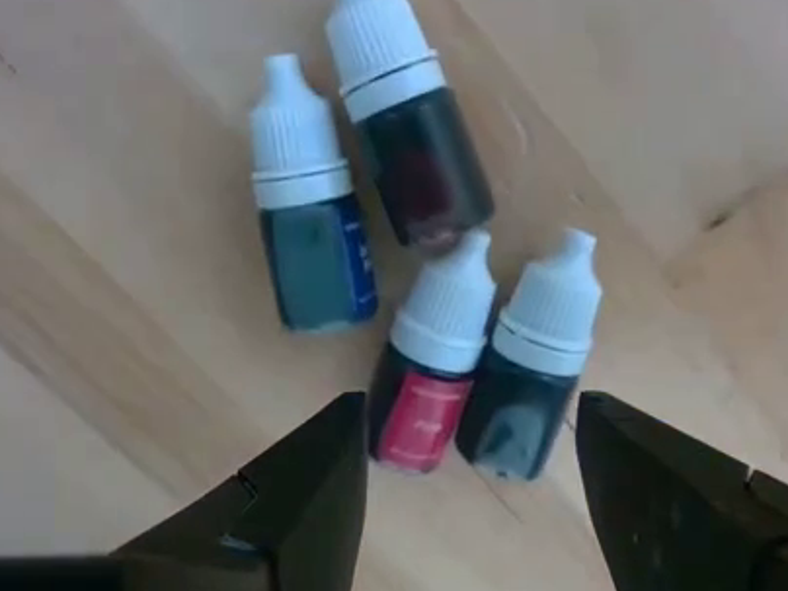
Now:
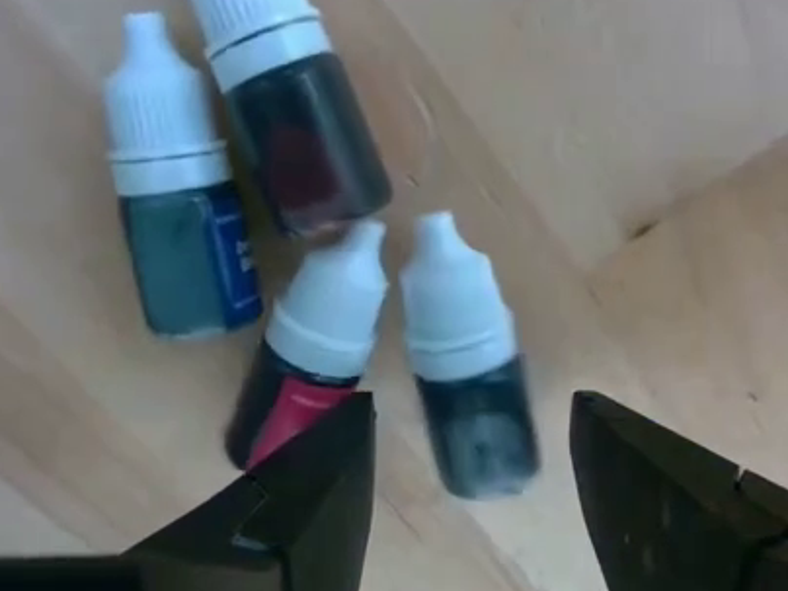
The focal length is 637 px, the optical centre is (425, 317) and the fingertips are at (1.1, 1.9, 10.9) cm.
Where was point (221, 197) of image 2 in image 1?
[348, 208]
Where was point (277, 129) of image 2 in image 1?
[401, 154]
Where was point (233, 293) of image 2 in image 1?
[355, 291]
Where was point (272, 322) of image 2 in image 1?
[395, 323]
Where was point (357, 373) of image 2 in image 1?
[471, 368]
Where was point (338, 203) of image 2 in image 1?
[452, 217]
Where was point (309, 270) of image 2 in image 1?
[427, 275]
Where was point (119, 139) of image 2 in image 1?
[262, 162]
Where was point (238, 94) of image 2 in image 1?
[368, 124]
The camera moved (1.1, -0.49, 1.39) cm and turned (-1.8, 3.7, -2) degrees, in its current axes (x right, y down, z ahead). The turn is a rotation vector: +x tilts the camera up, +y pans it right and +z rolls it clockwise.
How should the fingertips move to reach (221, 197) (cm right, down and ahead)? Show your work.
In image 1: (348, 208)
Lens distortion: small
Without the rotation = (348, 208) rotated by (1.8, -3.7, 2) degrees = (310, 183)
Shift in x = 310 - 221 = 89 px
Pixels from centre = 310 - 425 = -115 px
Depth = (focal length × move right - pixels from centre × move ahead) / shift = (637 × 1.1 - (-115) × 1.39) / 89 = (700.7 - (-159.85)) / 89 = 860.55 / 89 = 9.7 cm
Right of the camera = (x - centre x) × depth / focal length = (221 - 425) × 9.7 / 637 = -3.1 cm
Down from the camera = (y - centre y) × depth / focal length = (197 - 317) × 9.7 / 637 = -1.8 cm
Offset = (right, down, depth) - fingertips = (-3.1, -1.8, 9.7) - (1.1, 1.9, 10.9) = (-4.2, -3.7, -1.2) cm
Between the fingers? no
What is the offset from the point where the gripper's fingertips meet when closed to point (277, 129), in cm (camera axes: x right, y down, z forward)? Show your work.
In image 1: (401, 154)
Lens distortion: small
Without the rotation = (401, 154) rotated by (1.8, -3.7, 2) degrees = (365, 130)
Shift in x = 365 - 277 = 88 px
Pixels from centre = 365 - 425 = -60 px
Depth = (focal length × move right - pixels from centre × move ahead) / shift = (637 × 1.1 - (-60) × 1.39) / 88 = (700.7 - (-83.4)) / 88 = 784.1 / 88 = 8.9 cm
Right of the camera = (x - centre x) × depth / focal length = (277 - 425) × 8.9 / 637 = -2.1 cm
Down from the camera = (y - centre y) × depth / focal length = (129 - 317) × 8.9 / 637 = -2.6 cm
Offset = (right, down, depth) - fingertips = (-2.1, -2.6, 8.9) - (1.1, 1.9, 10.9) = (-3.2, -4.5, -2.0) cm
Between the fingers? no
